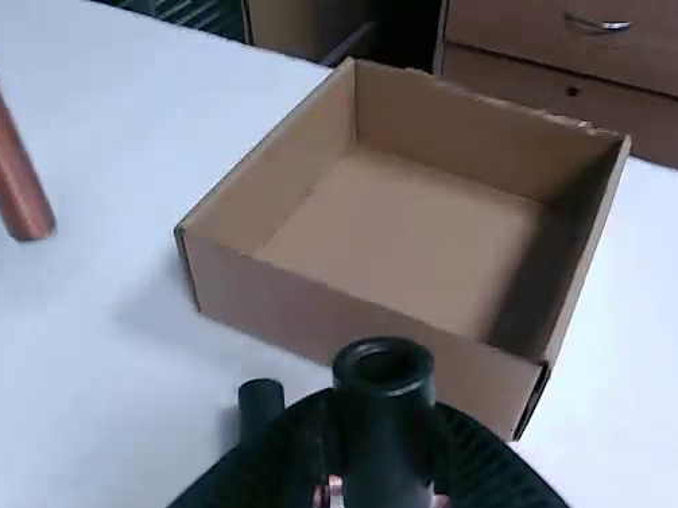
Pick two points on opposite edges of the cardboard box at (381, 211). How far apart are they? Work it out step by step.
Actual span ≈ 15.7 cm
Endpoints: (245, 156), (578, 292)
Span in pixels = √((578 − 245)² + (292 − 156)²) = 360 px
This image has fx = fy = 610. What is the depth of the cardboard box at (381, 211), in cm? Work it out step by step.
Distance from the camera = focal length × actual span / span in pixels = 610 × 15.7 / 360 = 26.6 cm
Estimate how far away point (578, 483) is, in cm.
24.0
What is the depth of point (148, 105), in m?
0.381
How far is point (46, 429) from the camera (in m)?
0.228
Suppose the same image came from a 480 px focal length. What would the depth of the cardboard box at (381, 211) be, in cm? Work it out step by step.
Distance from the camera = focal length × actual span / span in pixels = 480 × 15.7 / 360 = 20.9 cm
